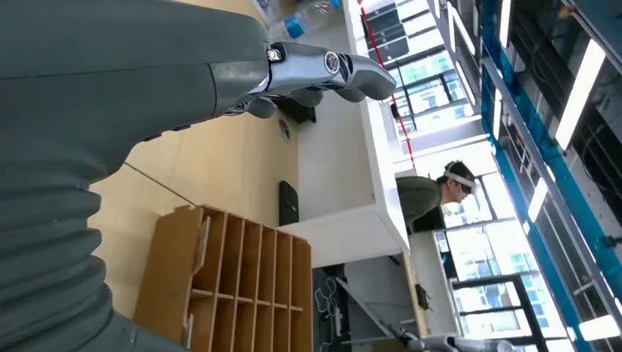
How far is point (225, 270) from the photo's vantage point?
374 mm

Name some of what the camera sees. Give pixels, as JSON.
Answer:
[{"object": "rack", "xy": [242, 286]}]

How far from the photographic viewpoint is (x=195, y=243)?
339mm

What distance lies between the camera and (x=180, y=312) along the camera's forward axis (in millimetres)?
304
